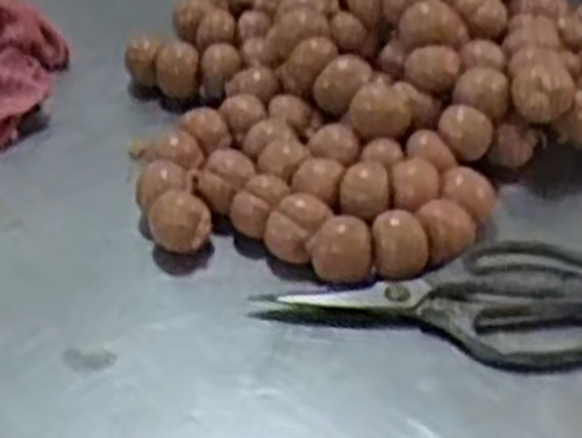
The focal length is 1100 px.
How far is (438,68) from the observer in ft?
2.343

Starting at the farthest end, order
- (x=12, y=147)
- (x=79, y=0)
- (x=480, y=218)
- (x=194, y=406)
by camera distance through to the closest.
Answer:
(x=79, y=0)
(x=12, y=147)
(x=480, y=218)
(x=194, y=406)

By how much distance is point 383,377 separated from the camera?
1.926 feet

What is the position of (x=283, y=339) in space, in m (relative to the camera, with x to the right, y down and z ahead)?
(-0.004, 0.067, 0.608)

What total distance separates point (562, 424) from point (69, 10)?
58.1 centimetres

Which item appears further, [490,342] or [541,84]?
[541,84]

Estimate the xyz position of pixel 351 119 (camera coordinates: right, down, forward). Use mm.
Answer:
(38, -63, 702)

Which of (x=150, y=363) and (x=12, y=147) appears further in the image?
(x=12, y=147)

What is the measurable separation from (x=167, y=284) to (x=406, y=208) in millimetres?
149

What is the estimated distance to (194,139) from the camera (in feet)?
2.293

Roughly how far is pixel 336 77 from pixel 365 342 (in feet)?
0.666

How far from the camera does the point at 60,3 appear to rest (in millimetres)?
950

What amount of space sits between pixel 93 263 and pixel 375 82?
0.210 metres

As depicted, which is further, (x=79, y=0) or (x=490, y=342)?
(x=79, y=0)

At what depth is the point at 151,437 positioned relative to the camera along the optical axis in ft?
1.837

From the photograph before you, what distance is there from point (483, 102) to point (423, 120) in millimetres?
41

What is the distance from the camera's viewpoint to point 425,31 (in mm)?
726

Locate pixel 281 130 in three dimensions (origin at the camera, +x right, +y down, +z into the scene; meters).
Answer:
(-0.006, -0.057, 0.709)

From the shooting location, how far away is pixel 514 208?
2.285 feet

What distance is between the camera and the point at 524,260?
25.73 inches

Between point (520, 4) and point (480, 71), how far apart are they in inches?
3.35

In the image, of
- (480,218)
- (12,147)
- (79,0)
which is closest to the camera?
(480,218)

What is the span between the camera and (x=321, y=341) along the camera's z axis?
60.9 cm
